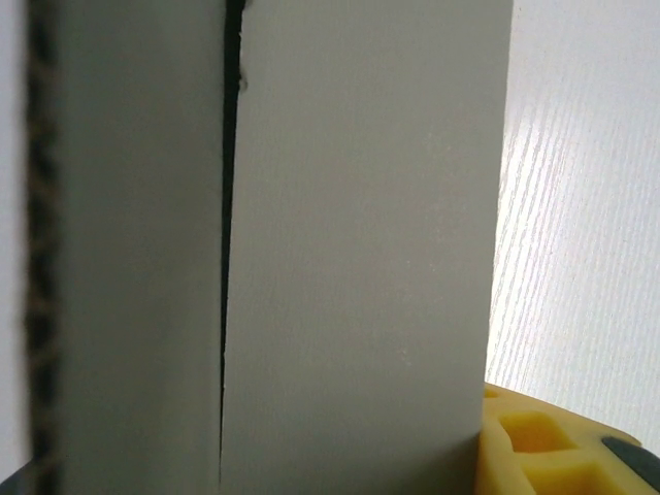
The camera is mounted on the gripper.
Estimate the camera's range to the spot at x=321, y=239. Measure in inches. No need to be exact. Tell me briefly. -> About 3 inches from the camera.
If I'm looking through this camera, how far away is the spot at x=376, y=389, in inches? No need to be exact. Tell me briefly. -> Depth: 3 inches.
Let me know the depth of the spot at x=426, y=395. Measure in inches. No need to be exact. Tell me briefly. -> 3 inches.
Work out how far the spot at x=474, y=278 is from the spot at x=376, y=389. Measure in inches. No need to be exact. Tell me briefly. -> Roughly 1 inch.
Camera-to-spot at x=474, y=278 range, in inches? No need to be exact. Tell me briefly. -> About 3 inches.
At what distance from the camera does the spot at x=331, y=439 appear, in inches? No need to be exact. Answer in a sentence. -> It's about 3 inches away.
